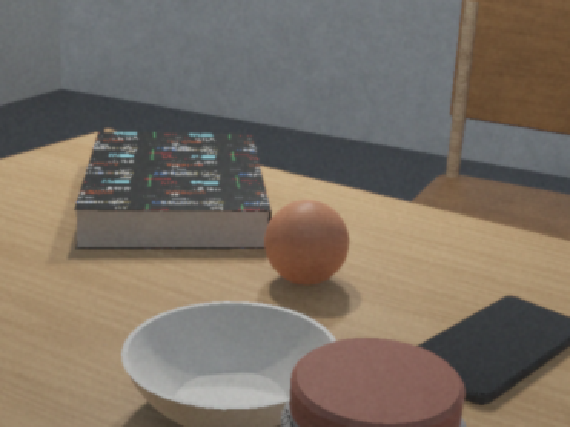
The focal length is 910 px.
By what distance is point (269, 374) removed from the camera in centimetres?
58.2

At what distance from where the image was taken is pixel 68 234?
2.622 ft

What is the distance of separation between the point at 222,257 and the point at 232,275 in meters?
0.04

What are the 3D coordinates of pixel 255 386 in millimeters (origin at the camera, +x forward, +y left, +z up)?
(572, 18, -107)

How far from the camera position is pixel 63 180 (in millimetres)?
929

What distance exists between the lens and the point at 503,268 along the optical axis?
77.0 centimetres

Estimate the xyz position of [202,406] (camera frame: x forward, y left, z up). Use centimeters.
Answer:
(48.5, 4.3, -10.1)

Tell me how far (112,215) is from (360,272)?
0.21 metres

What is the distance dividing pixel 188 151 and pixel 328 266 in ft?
0.92

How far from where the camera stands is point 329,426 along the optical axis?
1.053 ft

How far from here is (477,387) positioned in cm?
57.0

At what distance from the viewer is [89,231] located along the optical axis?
0.77 metres

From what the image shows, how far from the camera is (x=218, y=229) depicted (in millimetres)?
778

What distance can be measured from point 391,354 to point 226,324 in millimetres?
250
